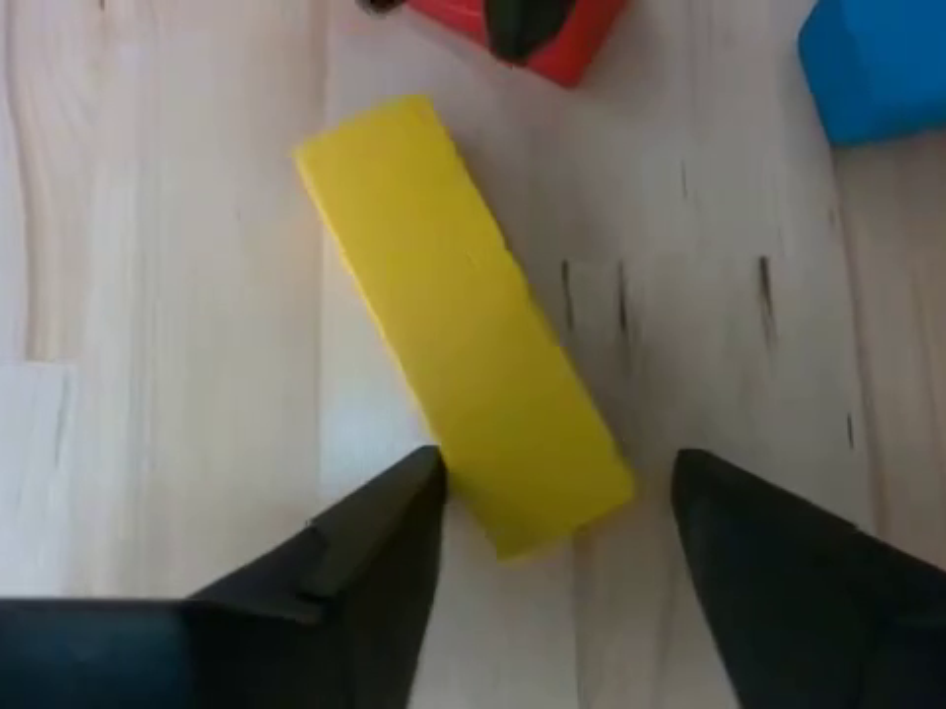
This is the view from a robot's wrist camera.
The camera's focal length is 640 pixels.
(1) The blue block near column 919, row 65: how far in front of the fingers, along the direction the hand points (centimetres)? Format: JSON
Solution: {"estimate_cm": 2.3}
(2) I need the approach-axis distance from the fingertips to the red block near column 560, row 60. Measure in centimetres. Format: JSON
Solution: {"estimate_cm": 3.2}
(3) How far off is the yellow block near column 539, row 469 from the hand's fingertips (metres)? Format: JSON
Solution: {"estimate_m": 0.012}
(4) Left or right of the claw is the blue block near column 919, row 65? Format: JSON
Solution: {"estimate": "right"}
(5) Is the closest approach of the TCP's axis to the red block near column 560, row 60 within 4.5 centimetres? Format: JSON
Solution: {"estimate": false}
